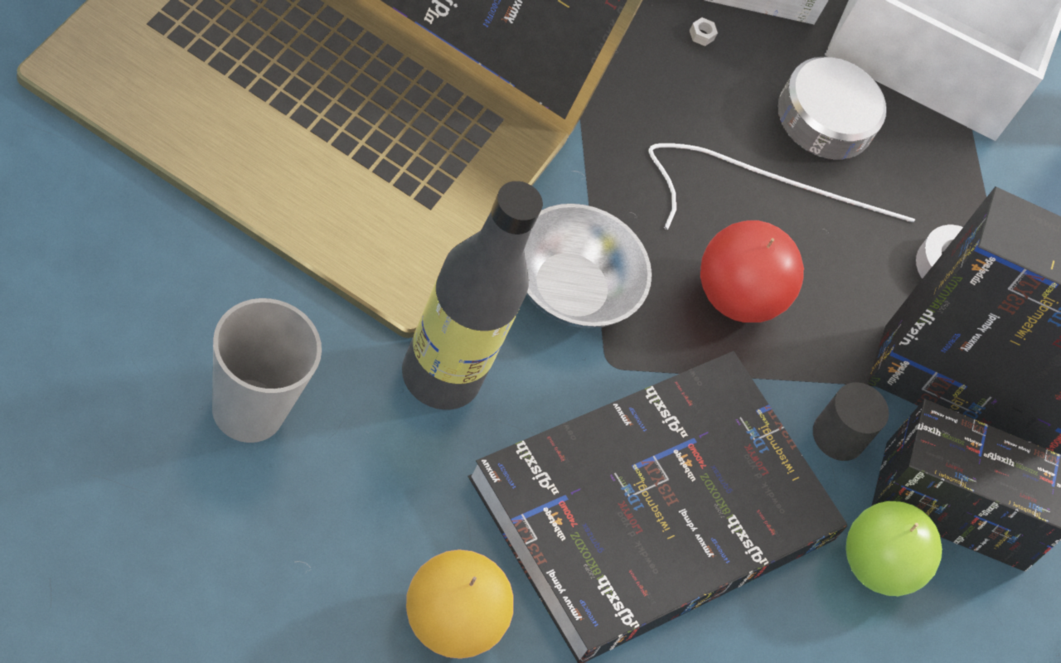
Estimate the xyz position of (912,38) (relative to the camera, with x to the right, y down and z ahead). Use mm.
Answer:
(316, -243, 1735)

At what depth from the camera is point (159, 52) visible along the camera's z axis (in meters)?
1.598

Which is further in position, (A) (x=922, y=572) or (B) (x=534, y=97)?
(B) (x=534, y=97)

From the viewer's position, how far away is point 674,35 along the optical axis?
175.6 cm

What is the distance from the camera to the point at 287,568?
142.5cm

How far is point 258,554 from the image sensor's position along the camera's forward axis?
142.5cm

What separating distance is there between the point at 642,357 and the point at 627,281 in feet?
0.198

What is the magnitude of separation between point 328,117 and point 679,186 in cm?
28.6

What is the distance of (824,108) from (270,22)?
452mm

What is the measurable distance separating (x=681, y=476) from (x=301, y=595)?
0.290m

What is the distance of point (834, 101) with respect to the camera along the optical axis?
1716 mm

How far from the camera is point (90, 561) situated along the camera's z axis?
1.392 m

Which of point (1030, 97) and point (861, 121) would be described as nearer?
point (861, 121)

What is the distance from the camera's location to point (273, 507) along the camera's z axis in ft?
4.741

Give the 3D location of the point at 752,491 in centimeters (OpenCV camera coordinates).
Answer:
(16.1, 11.6, 151.9)

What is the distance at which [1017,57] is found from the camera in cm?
184.0

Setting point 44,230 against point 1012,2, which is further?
point 1012,2
